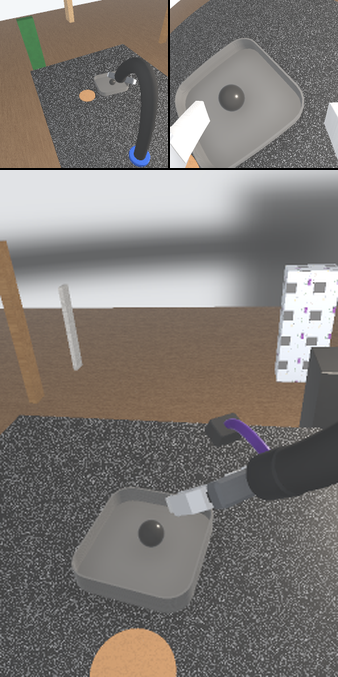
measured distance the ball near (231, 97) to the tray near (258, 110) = 5.0 cm.
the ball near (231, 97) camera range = 18.1 cm.
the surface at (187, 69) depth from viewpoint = 29.7 cm.
